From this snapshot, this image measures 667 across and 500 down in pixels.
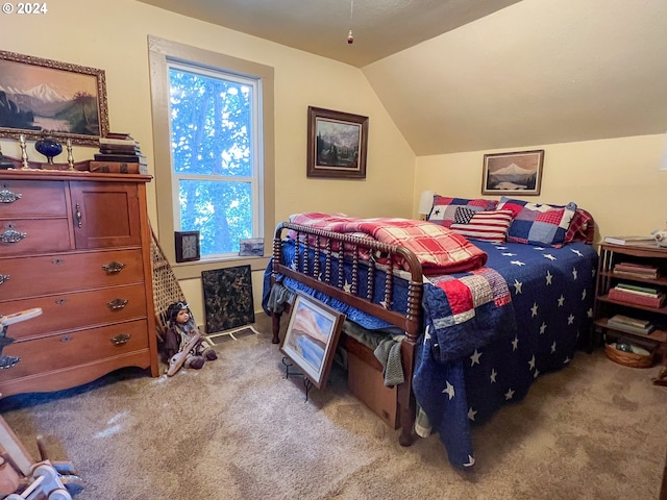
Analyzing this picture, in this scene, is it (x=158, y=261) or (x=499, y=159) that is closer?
(x=158, y=261)

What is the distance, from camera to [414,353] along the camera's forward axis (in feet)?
4.66

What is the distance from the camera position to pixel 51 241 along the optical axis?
1720mm

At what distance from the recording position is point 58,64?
2.04m

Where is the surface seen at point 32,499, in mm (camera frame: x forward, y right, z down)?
(1101, -944, 783)

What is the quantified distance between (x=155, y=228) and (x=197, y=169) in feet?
1.83

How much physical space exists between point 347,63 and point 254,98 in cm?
97

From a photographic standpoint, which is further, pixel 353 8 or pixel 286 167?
pixel 286 167

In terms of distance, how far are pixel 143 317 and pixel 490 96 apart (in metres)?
3.00

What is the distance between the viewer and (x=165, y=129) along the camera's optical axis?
2.45 meters

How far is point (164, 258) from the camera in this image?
2434 mm

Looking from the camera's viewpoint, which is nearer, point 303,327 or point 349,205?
point 303,327

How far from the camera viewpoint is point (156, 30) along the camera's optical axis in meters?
2.33

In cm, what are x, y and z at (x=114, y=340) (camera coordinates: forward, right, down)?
(192, -120, 49)

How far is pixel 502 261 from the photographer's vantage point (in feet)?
6.48

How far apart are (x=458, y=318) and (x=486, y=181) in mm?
2426

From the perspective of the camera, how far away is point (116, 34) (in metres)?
2.20

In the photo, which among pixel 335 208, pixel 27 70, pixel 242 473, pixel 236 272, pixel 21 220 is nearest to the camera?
pixel 242 473

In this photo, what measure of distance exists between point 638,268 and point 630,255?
0.25 m

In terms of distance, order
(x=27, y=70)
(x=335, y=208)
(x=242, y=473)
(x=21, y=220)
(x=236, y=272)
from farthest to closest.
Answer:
(x=335, y=208)
(x=236, y=272)
(x=27, y=70)
(x=21, y=220)
(x=242, y=473)

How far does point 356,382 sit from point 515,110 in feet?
8.15

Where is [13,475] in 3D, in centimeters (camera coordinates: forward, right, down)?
(109, -100, 70)

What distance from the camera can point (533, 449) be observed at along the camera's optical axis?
5.02 ft
